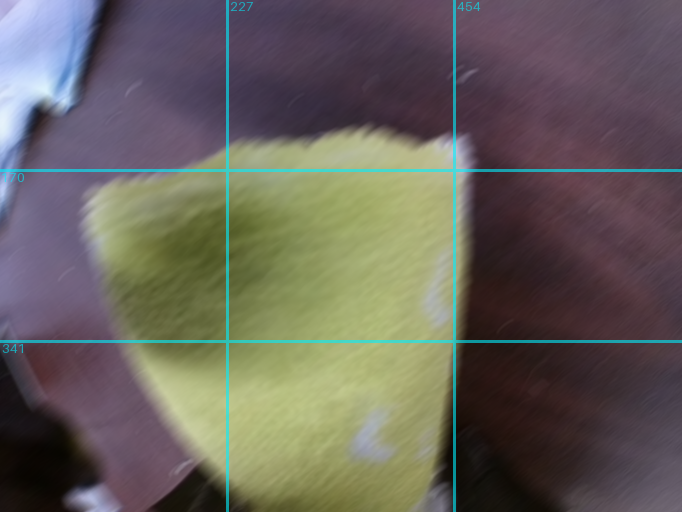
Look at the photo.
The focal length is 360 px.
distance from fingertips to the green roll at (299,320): 69 mm.
